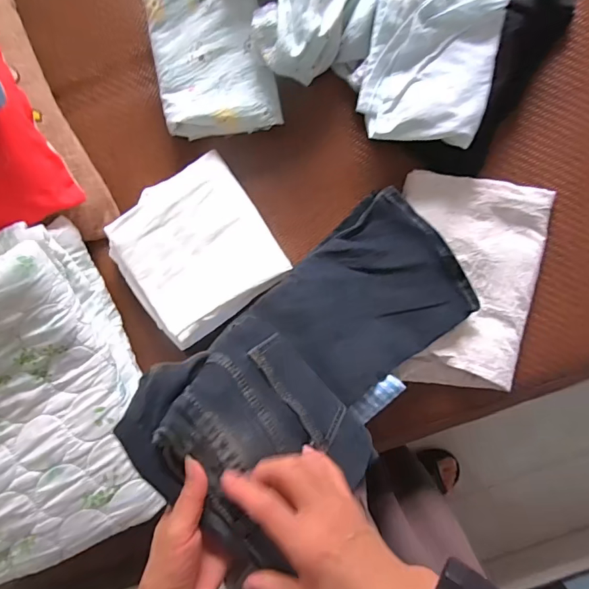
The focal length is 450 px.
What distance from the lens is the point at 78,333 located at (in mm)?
583

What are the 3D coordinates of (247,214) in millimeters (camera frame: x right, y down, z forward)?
(-73, -124, 687)

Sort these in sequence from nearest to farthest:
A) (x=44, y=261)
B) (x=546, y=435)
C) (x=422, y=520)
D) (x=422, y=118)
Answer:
(x=44, y=261) → (x=422, y=118) → (x=422, y=520) → (x=546, y=435)

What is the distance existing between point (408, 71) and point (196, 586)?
64.9 centimetres

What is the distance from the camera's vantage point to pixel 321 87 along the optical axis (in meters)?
0.683

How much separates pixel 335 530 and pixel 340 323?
33.5 centimetres

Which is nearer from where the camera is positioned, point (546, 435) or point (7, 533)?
point (7, 533)

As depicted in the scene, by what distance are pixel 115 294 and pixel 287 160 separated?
353mm

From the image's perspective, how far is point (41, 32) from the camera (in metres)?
0.677

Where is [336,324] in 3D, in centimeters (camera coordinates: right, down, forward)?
(5.8, 4.2, 64.1)

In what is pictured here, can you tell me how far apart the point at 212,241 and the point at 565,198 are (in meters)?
0.535

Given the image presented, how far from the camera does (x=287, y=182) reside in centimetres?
70.3

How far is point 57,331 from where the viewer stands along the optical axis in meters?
0.567

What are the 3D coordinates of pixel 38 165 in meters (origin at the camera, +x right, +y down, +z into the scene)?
(-0.356, -0.180, 0.597)

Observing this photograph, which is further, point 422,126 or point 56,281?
point 422,126

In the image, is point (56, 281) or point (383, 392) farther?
point (383, 392)

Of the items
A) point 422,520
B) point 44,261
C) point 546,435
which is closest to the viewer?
point 44,261

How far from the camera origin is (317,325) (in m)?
0.631

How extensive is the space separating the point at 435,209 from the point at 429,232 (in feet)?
0.172

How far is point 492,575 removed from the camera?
1329 mm

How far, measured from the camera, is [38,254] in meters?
0.550

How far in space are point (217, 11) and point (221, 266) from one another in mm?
373

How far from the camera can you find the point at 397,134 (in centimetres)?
63.5
